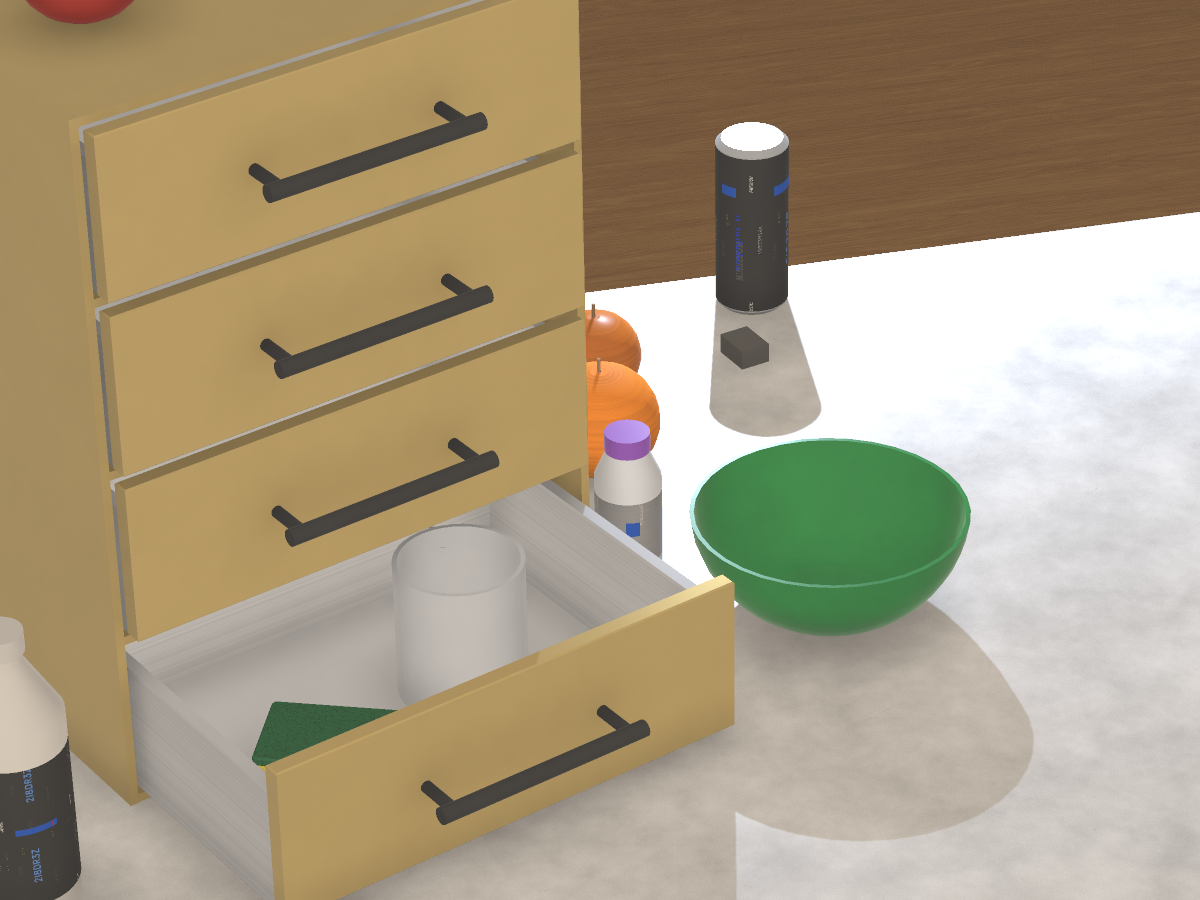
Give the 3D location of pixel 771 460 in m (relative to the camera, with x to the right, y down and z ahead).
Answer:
(0.113, 0.007, 2.826)

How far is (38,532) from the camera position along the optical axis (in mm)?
2590

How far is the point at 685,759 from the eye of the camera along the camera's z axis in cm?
264.1

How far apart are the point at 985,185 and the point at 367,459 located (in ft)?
8.187

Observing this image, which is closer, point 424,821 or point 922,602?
point 424,821

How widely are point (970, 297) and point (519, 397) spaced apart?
588 mm

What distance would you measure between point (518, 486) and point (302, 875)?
318 millimetres

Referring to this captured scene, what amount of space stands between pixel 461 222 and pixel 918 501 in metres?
0.424

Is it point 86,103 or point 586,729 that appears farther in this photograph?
point 586,729

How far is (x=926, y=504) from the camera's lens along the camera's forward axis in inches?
110.50

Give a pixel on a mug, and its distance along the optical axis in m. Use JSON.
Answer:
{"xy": [457, 607], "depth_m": 2.619}

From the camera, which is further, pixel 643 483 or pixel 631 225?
pixel 631 225

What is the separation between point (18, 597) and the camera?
2649 millimetres

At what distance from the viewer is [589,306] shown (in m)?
3.130

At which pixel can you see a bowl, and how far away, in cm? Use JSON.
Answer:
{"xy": [830, 532], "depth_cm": 283.3}

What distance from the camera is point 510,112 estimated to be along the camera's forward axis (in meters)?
2.542

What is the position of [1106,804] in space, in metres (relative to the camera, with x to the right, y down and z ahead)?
(0.307, 0.215, 2.594)

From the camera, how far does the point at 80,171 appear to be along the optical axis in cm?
238.6

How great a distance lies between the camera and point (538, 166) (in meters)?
2.576
